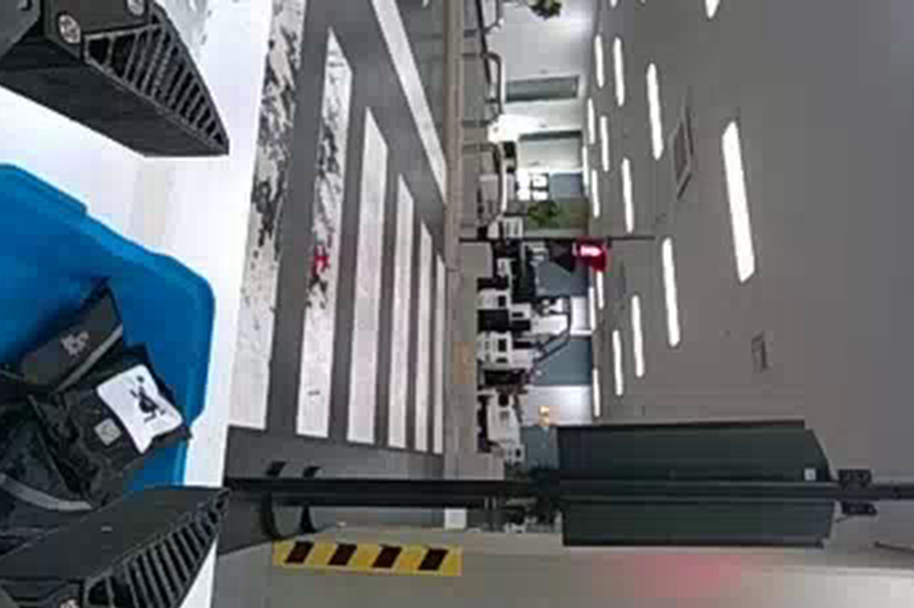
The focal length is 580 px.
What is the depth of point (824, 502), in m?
1.490
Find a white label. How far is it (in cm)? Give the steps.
Pixel: (142, 409)
Opposite edges: (118, 376), (161, 434)
Size in pixels = √((161 − 118)² + (434 − 376)²) = 72 px
Actual size ≈ 5.3 cm
Depth = focal length × actual size / size in pixels = 580 × 5.3 / 72 = 42.7 cm
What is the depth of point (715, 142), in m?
5.003
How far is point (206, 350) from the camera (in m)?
0.514
